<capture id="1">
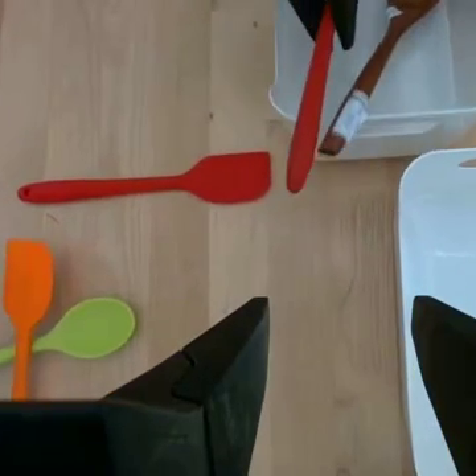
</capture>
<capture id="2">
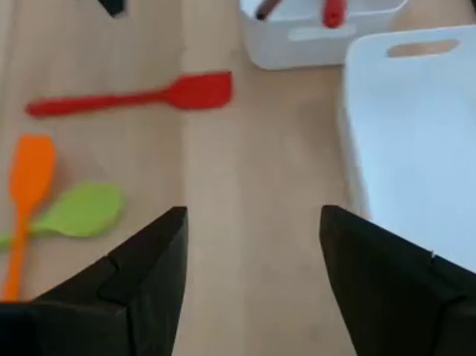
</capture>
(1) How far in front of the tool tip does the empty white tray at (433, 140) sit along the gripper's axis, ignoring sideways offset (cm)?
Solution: 24.0 cm
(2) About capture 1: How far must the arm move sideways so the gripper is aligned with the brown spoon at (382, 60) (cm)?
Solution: Right 4.6 cm
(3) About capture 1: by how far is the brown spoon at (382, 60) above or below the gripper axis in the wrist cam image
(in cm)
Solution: Up 6.9 cm
